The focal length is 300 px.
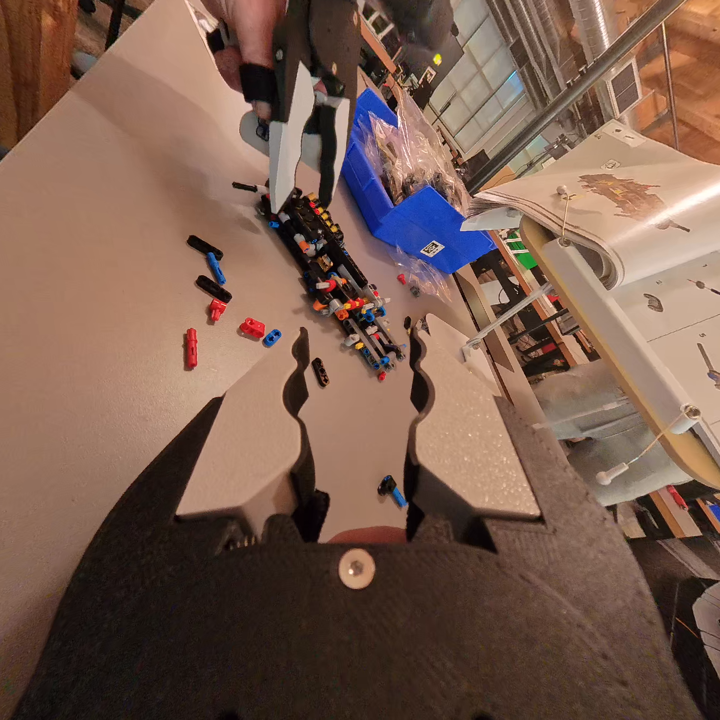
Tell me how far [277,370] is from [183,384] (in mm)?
88

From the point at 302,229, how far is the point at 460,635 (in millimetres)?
292

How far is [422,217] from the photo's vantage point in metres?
0.442

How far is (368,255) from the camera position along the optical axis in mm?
407

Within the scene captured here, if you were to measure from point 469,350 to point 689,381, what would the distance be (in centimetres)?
23.3

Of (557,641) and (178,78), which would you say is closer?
(557,641)

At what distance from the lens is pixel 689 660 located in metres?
0.339

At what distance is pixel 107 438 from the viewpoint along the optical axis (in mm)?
127

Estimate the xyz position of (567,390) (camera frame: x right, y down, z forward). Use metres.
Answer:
(0.774, 0.116, 1.128)

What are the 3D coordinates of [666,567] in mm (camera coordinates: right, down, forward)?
(392, 265, 386)

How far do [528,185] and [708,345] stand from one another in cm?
26.2

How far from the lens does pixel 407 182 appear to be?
1.479 ft

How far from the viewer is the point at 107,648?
4.2 centimetres

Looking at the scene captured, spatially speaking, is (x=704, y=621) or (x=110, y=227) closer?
(x=110, y=227)

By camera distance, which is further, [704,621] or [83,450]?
[704,621]

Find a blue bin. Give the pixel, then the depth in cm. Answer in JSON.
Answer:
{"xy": [420, 218], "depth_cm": 44.1}

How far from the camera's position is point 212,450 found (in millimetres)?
74

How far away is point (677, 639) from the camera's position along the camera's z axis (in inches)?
13.85
